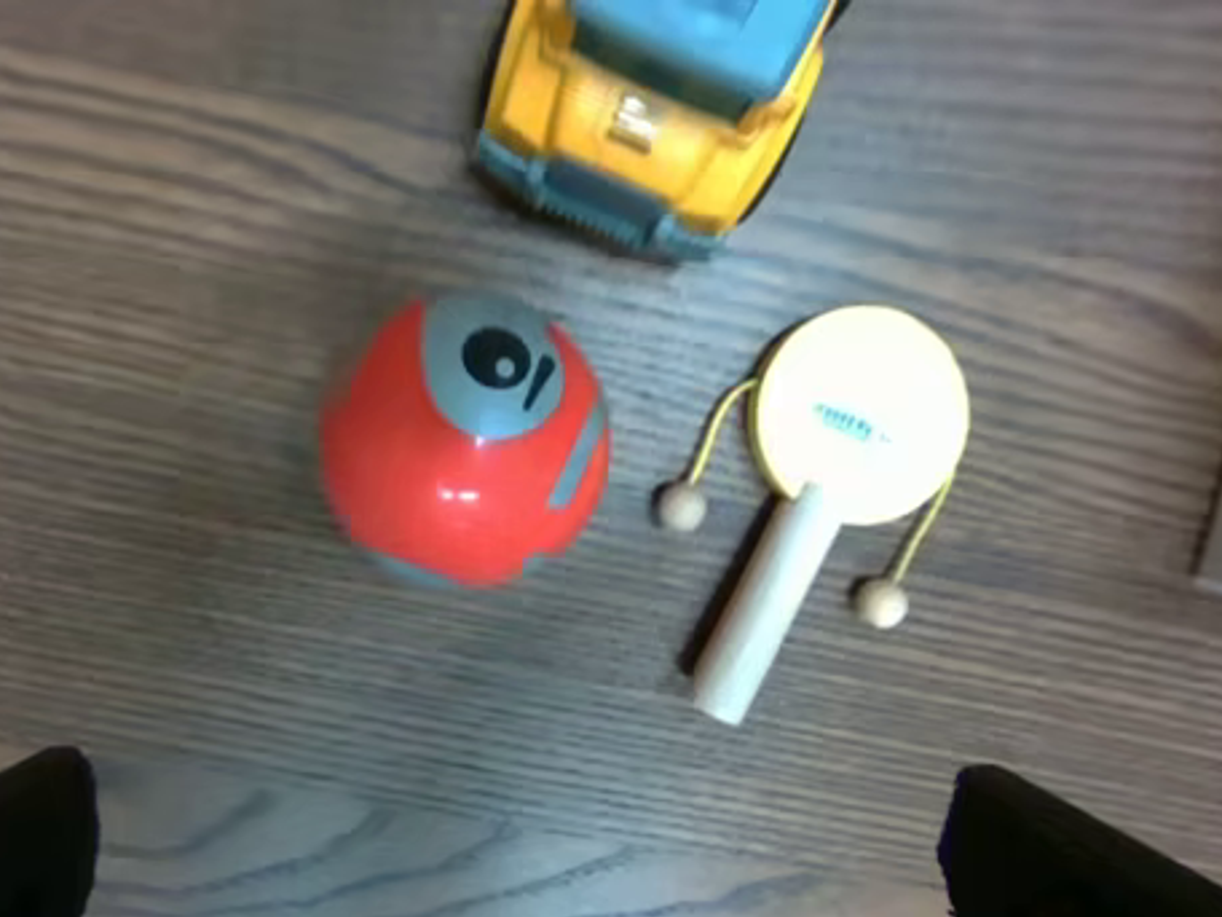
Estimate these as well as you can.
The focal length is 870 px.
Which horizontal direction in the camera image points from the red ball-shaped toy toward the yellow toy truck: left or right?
right
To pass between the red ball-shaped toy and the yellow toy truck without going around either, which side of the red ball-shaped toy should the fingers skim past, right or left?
right
